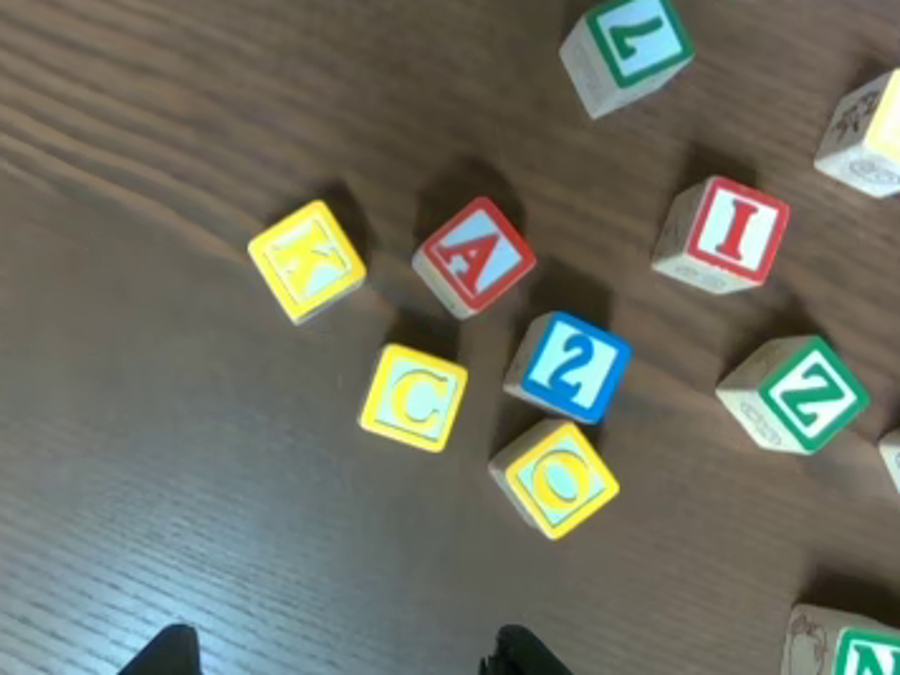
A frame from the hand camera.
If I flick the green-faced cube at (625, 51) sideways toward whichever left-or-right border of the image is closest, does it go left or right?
right
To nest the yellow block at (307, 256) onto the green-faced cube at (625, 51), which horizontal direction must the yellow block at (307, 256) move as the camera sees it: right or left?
right
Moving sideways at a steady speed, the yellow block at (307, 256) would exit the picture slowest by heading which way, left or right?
right
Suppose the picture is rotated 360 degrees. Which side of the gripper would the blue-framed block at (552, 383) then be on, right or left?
right
